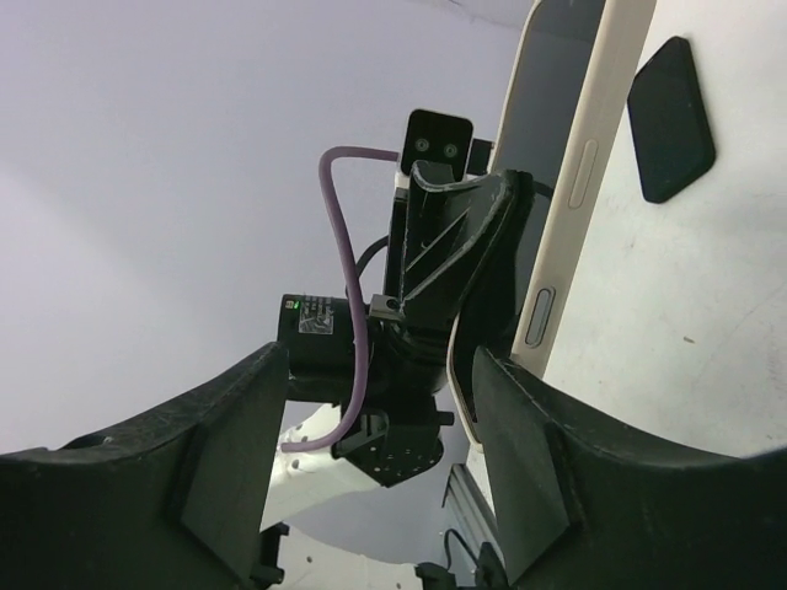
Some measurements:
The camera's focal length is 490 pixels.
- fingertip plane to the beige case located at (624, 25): 4.1 cm
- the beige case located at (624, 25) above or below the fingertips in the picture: Above
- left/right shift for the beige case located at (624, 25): Right 5.9 cm
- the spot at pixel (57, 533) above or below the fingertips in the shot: Below
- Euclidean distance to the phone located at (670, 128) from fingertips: 42.3 cm
